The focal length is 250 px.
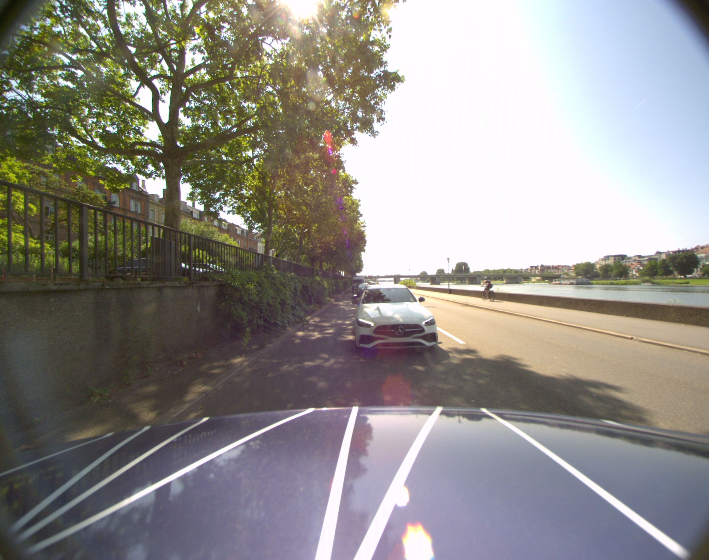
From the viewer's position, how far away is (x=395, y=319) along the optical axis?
221 inches

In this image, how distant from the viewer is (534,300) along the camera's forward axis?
1407 cm

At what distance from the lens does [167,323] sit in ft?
14.3

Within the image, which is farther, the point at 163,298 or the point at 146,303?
the point at 163,298

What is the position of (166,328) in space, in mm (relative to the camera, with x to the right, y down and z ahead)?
(-3286, 789, 4333)

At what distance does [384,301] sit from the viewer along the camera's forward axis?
28.9 feet

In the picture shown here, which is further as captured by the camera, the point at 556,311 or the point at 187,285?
the point at 556,311

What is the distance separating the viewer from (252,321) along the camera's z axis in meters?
6.60

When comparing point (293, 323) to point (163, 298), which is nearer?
point (163, 298)

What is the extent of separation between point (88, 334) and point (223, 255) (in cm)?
365

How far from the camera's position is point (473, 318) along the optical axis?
35.4ft

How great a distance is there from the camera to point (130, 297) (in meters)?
3.61

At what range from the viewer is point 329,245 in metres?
34.0

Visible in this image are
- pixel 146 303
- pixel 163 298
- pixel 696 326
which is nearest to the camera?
pixel 146 303

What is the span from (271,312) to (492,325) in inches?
305

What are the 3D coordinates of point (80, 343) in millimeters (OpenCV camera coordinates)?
(-3302, 728, 2982)

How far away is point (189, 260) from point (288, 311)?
538cm

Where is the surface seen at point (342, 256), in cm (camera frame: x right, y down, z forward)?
(-190, -357, 3401)

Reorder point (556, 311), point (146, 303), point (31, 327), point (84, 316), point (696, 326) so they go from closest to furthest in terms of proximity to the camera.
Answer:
point (31, 327) → point (84, 316) → point (146, 303) → point (696, 326) → point (556, 311)

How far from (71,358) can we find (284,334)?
4.97 metres

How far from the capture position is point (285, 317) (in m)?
9.58

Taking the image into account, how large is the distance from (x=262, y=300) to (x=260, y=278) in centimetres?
84

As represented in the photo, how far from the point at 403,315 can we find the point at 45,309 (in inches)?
216
